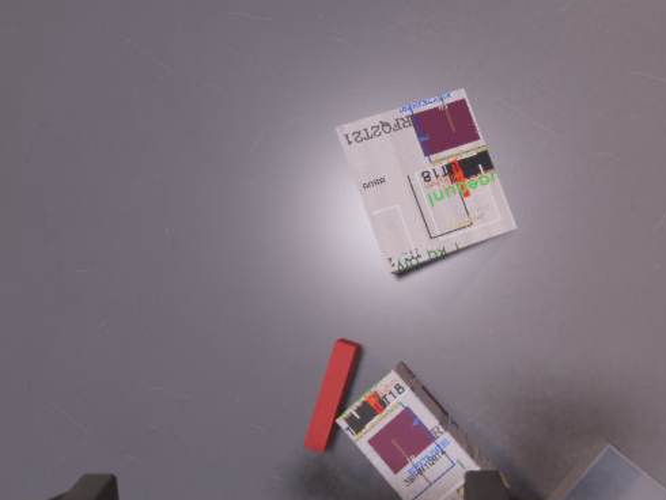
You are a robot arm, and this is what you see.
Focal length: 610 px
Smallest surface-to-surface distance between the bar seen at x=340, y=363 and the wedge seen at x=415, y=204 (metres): 0.044 m
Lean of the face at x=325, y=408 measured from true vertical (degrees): 90°
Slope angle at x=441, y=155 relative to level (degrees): 18°
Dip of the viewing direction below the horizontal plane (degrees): 77°
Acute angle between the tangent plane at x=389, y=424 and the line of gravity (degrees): 90°
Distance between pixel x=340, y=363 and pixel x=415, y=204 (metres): 0.095 m
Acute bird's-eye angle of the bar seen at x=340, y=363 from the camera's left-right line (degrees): 73°
